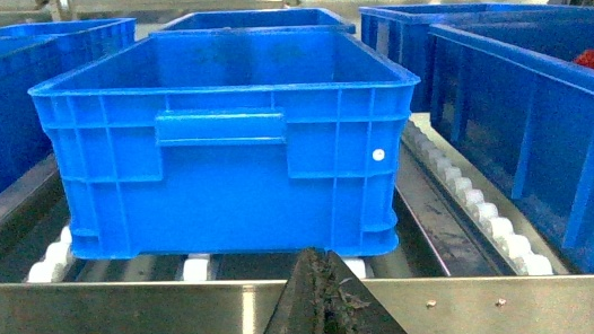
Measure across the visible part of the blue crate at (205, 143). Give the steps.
Real size ≈ 28.7 cm
Opposite edges: (54, 146), (397, 140)
Size in the image = √((397 - 54)² + (146 - 140)²) = 343 px
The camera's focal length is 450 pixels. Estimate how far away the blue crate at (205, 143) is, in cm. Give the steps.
Depth = focal length × real size / size in the image = 450 × 28.7 / 343 = 37.7 cm
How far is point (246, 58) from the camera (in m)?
0.745
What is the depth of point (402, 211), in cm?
48.1
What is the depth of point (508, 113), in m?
0.529
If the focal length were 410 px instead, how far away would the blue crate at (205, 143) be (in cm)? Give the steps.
Depth = focal length × real size / size in the image = 410 × 28.7 / 343 = 34.3 cm
